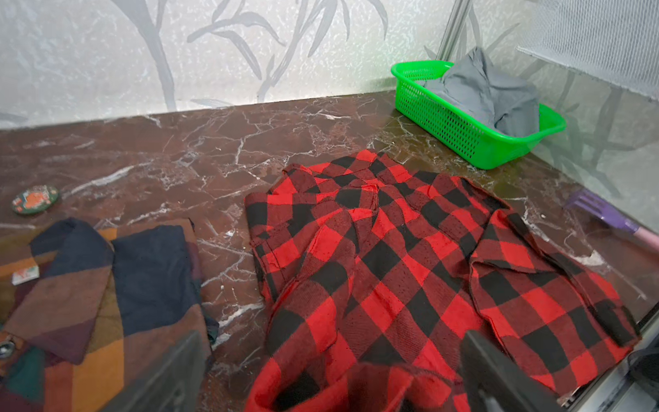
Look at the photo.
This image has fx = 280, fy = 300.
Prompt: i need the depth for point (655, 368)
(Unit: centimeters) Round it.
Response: 33 centimetres

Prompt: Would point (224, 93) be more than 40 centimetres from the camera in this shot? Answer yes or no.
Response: Yes

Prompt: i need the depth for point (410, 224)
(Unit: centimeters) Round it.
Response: 44 centimetres

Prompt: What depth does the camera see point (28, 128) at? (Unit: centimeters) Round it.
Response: 50 centimetres

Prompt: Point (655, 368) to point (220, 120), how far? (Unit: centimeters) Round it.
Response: 76 centimetres

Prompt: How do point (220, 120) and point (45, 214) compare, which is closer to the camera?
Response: Point (45, 214)

